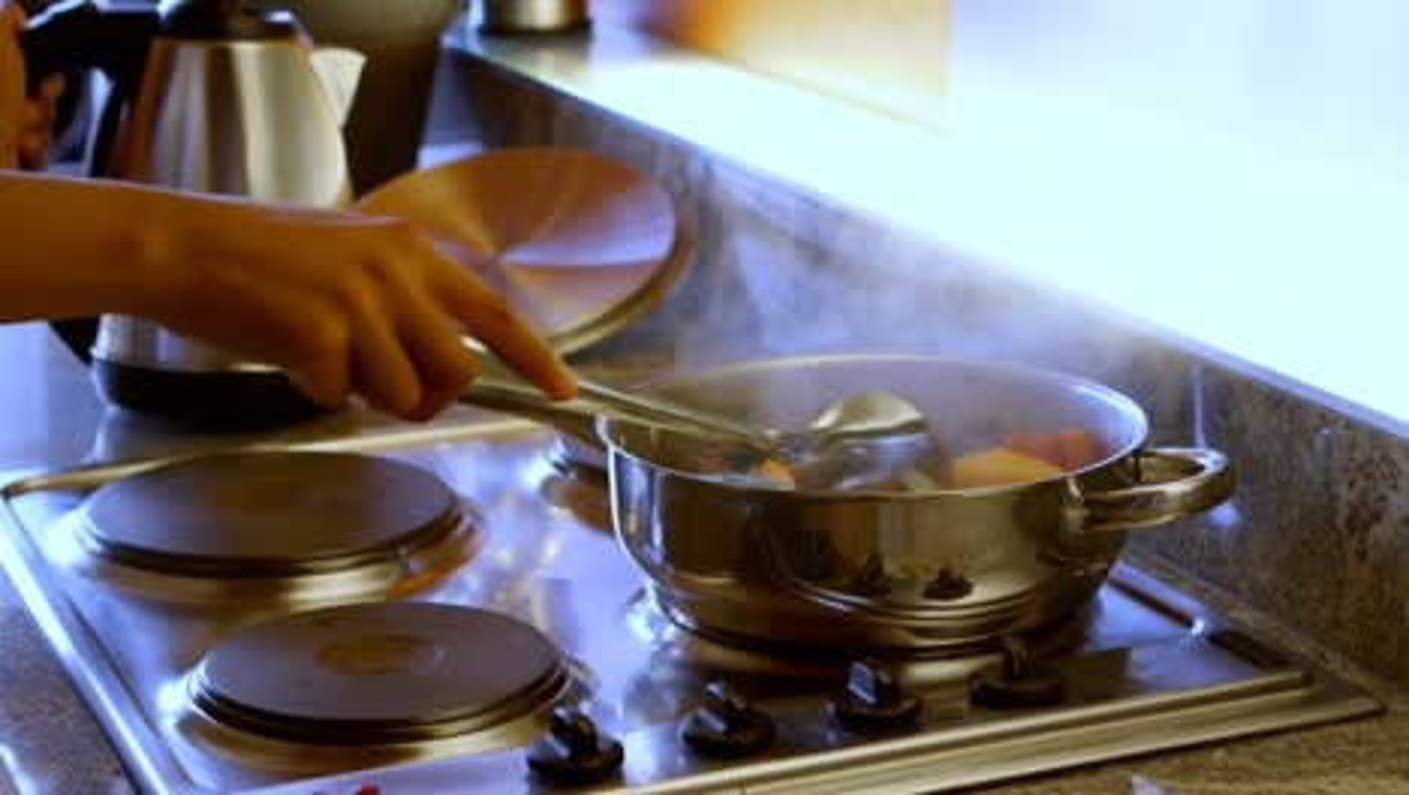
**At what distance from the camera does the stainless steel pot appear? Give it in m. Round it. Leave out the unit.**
1.6

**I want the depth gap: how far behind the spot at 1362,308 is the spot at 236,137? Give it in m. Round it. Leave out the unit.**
0.3

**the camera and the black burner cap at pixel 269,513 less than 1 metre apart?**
no

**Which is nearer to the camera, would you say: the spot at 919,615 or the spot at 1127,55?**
spot at 919,615

